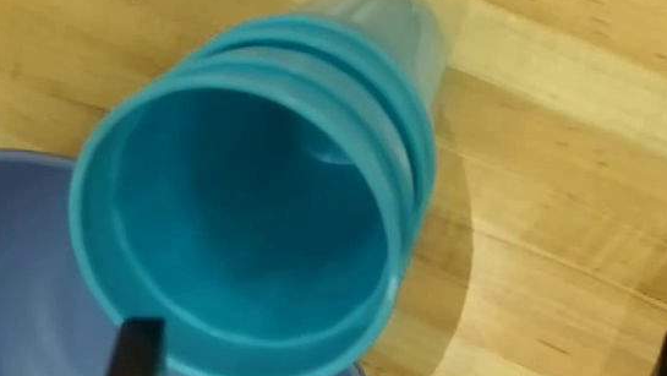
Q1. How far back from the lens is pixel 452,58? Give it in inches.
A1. Around 13.6 in.

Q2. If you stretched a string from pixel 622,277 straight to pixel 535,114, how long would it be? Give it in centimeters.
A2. Around 7.5 cm.

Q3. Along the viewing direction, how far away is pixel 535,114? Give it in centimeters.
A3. Around 34.6 cm.

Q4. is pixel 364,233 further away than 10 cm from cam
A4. Yes.

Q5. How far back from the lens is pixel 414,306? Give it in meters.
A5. Around 0.388 m.

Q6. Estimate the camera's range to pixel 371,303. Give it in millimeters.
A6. Around 203 mm.

